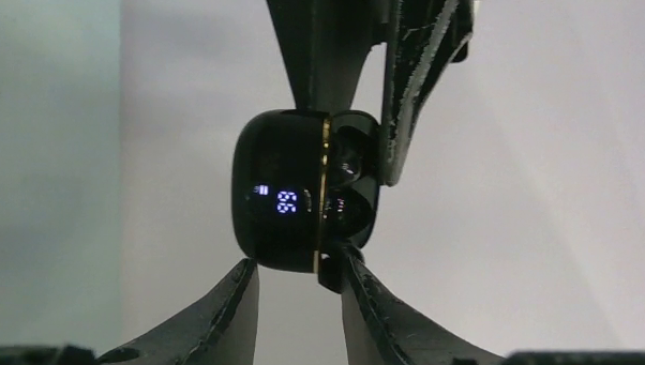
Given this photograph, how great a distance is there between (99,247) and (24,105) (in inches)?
8.04

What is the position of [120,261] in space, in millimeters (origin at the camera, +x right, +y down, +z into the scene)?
(-273, 107, 604)

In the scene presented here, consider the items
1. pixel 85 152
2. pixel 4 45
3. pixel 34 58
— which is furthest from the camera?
pixel 85 152

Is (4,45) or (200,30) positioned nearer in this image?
(4,45)

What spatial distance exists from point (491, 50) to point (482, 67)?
0.078 feet

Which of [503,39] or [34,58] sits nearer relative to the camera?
[34,58]

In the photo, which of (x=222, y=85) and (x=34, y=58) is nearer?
(x=34, y=58)

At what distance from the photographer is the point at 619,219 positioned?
599 millimetres

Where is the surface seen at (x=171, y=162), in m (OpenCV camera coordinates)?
(-0.203, -0.027, 0.613)

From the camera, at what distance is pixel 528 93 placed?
607 millimetres

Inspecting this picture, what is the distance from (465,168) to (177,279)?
16.16 inches

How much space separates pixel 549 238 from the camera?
23.69 inches

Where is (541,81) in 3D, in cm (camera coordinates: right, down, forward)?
(27.8, -12.7, 60.7)

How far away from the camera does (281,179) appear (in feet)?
0.473

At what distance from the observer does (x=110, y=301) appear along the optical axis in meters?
0.573

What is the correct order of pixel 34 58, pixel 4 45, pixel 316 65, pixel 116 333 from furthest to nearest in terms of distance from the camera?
pixel 116 333 → pixel 34 58 → pixel 4 45 → pixel 316 65

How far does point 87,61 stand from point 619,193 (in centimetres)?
66.9

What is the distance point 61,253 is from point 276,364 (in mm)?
311

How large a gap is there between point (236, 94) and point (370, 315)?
0.558 metres

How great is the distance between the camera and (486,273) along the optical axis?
604mm

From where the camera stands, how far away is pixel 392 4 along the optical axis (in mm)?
156

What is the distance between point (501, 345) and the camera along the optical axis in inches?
23.65

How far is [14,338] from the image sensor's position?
1.256 feet
